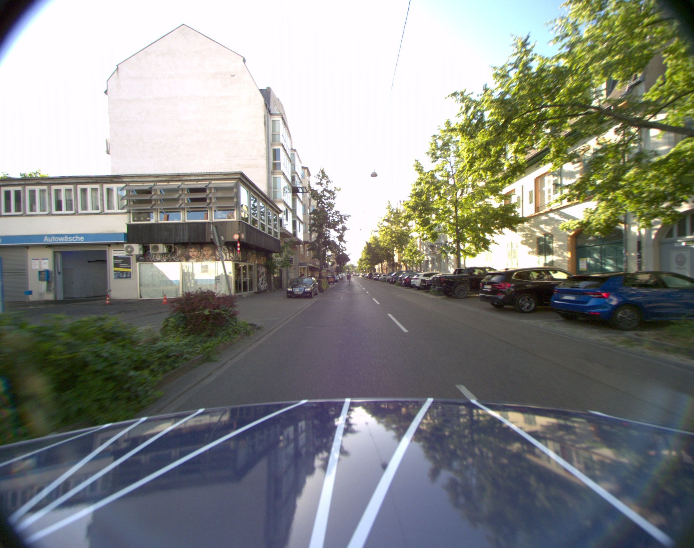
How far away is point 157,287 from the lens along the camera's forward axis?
14570 mm

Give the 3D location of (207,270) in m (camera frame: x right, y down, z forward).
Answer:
(-9.14, -0.41, 15.77)

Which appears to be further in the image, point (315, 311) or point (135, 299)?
point (135, 299)

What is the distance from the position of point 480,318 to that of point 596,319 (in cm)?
325

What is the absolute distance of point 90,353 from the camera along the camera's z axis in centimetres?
273

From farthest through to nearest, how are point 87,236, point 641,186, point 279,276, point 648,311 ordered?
1. point 279,276
2. point 87,236
3. point 641,186
4. point 648,311

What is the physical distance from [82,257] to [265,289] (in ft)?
39.3

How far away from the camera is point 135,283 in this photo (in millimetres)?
14386

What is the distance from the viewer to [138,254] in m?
13.6

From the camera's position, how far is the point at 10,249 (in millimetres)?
14375

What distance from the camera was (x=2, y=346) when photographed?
7.56 feet

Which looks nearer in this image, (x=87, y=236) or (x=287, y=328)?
(x=287, y=328)

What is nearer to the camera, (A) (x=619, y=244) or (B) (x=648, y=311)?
(B) (x=648, y=311)

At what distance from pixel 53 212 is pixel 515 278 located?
2367cm

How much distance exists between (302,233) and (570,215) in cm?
2643

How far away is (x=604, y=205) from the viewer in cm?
683

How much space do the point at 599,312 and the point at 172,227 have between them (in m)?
18.2

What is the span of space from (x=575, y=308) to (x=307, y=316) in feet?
28.3

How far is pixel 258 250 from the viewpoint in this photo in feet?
61.6

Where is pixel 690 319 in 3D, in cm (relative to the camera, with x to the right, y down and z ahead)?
(816, 101, 581)

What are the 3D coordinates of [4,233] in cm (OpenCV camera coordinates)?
(-1961, -246, 1390)

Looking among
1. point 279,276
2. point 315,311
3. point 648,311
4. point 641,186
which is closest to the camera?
point 648,311

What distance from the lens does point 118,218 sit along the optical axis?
13.8m
